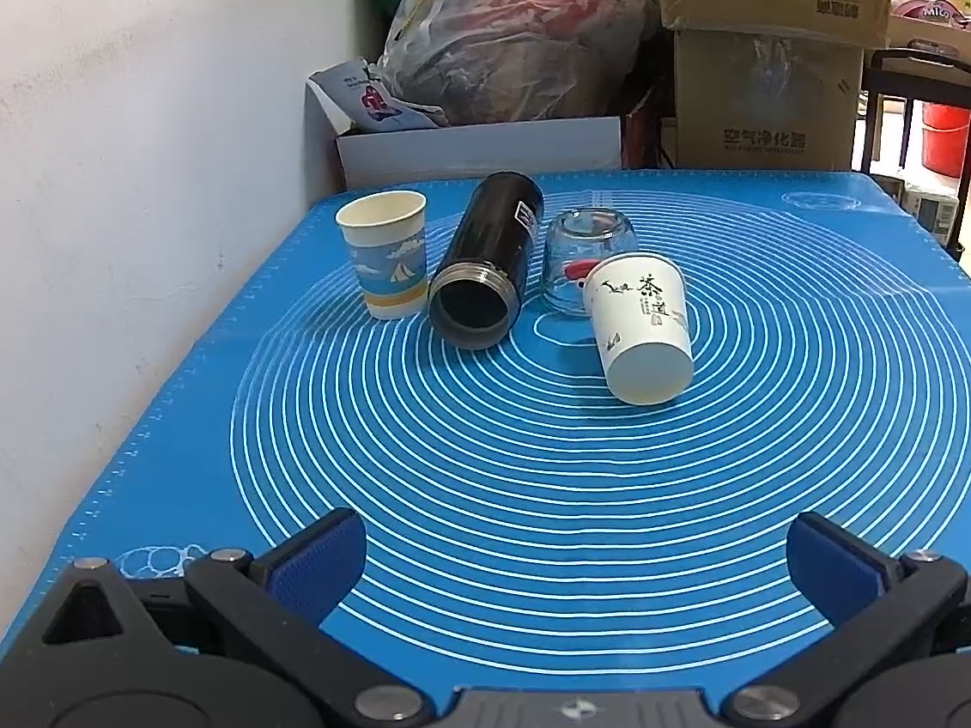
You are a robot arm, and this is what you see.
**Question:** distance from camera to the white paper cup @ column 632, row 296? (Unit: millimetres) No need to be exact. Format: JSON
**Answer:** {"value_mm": 392}

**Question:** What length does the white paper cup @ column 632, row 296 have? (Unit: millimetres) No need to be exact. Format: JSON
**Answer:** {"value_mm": 100}

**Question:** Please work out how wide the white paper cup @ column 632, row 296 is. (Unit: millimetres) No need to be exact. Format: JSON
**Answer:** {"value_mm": 57}

